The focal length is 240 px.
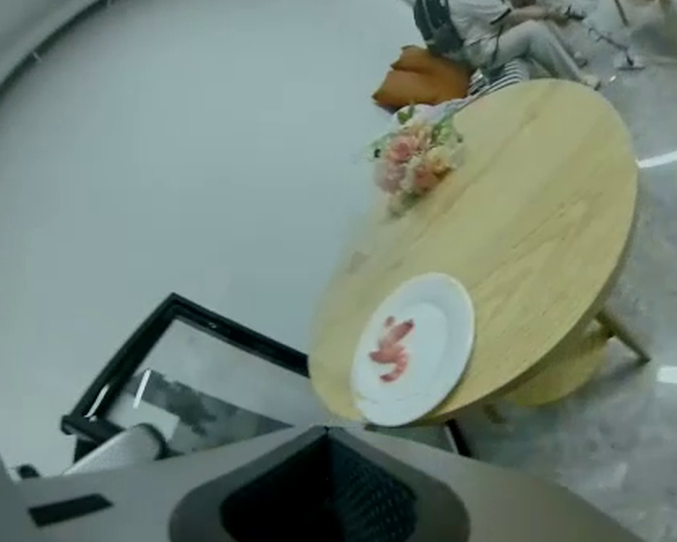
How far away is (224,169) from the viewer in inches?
38.53

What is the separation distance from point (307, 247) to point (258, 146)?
0.513m

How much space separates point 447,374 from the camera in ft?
0.529

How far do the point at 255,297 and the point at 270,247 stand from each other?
0.219 m

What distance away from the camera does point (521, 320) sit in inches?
5.58

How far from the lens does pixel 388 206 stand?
0.469m

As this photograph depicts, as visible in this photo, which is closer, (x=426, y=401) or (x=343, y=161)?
(x=426, y=401)

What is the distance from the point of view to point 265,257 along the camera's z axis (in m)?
1.003

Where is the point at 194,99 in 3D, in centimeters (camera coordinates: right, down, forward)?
(-65.0, -81.9, 95.3)

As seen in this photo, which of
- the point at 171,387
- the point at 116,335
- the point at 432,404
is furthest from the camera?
the point at 116,335

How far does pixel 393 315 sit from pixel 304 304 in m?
0.818

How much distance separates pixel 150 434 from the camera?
0.090 meters

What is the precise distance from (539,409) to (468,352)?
74.7 cm

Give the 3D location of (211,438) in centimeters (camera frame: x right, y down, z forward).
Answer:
(-23.2, 29.7, 34.8)

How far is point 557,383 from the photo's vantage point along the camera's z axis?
376mm

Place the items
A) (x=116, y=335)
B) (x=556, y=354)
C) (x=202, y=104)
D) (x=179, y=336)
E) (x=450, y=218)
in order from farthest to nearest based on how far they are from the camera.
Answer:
(x=202, y=104) > (x=116, y=335) > (x=179, y=336) > (x=450, y=218) > (x=556, y=354)

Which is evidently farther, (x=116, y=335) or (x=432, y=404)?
(x=116, y=335)

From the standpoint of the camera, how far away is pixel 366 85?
4.495 feet

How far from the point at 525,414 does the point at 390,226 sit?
73.4 cm

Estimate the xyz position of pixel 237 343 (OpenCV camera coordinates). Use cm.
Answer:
(-25.1, 17.5, 56.4)

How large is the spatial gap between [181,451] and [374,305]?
385 mm

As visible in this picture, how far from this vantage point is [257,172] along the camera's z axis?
3.391 ft

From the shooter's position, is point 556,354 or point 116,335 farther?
point 116,335
